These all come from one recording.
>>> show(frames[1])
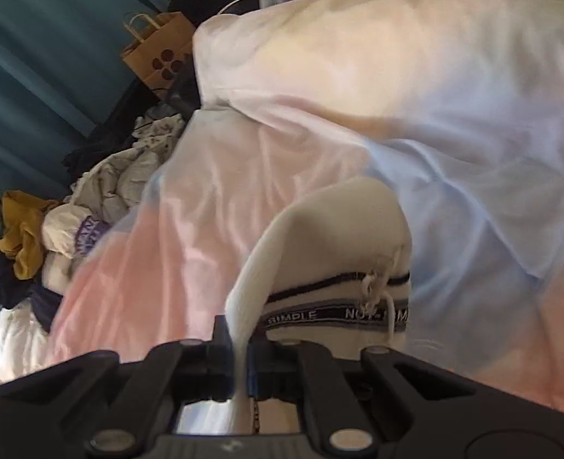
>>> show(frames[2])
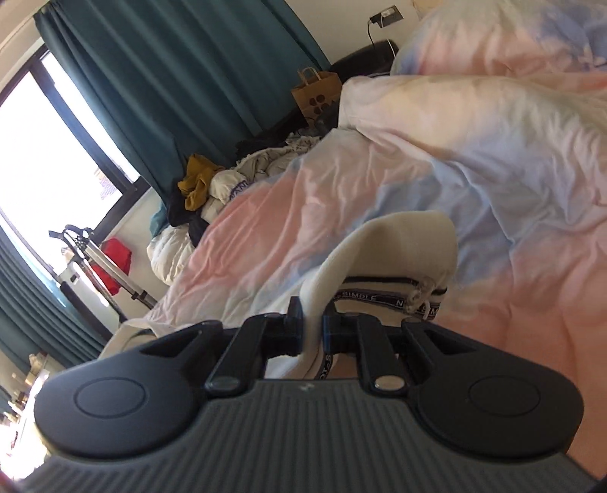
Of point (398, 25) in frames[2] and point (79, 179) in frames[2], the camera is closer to point (398, 25) in frames[2].
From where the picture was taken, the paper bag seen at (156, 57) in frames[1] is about 1352 mm away.
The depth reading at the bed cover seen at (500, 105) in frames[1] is 276 mm.
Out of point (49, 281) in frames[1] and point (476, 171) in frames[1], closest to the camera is point (476, 171) in frames[1].
